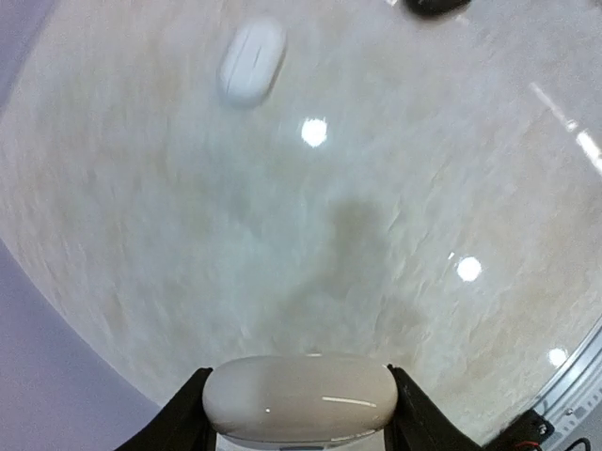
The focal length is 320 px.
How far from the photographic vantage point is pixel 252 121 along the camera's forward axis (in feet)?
0.792

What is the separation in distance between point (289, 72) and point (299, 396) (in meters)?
0.229

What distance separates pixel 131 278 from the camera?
0.900 ft

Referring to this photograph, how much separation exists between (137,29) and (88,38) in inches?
2.61

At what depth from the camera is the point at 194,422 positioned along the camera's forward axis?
2.96 inches

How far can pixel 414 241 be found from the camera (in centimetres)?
24.1

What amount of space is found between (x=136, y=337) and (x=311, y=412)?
287 mm

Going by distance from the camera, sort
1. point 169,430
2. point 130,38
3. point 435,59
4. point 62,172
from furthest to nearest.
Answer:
point 62,172, point 130,38, point 435,59, point 169,430

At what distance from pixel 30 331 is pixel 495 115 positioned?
546 mm

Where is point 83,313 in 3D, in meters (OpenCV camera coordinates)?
(-0.238, 0.102, 0.290)

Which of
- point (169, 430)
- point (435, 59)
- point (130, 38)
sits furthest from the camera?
point (130, 38)

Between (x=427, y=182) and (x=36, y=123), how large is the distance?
40.5 cm

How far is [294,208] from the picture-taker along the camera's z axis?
24.8 centimetres

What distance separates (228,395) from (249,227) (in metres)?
0.190

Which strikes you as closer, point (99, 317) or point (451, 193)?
point (451, 193)

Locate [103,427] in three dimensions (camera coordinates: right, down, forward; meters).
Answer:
(-0.218, 0.232, 0.261)

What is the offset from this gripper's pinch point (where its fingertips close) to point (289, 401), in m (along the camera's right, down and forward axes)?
(-0.002, -0.011, -0.027)

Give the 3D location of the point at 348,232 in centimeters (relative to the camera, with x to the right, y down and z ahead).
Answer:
(3.9, 0.9, 24.6)

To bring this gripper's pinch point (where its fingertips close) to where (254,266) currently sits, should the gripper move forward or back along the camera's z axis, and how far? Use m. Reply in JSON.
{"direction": "forward", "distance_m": 0.165}

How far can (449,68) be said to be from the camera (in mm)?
218

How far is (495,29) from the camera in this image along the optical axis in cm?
20.6

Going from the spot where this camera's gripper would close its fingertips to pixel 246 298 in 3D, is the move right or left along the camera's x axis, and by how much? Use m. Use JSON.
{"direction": "left", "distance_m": 0.044}

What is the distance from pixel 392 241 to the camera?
0.796ft

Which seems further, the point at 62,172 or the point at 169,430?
the point at 62,172

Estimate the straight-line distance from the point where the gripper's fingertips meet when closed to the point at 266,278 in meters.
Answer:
0.168

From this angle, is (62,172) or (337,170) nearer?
(337,170)

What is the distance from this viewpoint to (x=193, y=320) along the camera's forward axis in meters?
0.272
